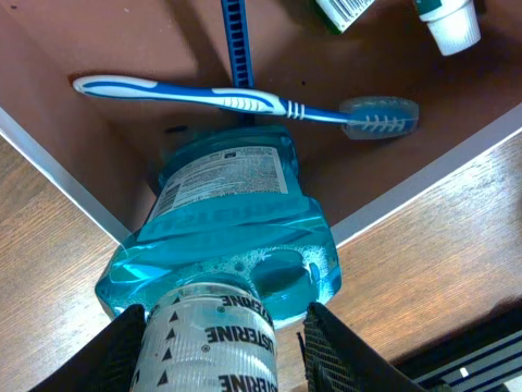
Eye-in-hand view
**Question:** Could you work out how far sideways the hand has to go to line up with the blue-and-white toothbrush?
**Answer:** 77 mm right or so.

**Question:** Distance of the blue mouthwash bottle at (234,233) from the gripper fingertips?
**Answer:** Roughly 28 mm.

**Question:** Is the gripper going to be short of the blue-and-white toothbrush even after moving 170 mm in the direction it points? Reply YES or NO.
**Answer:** NO

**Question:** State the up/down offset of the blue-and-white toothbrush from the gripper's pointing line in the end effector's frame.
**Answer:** 29 mm up.

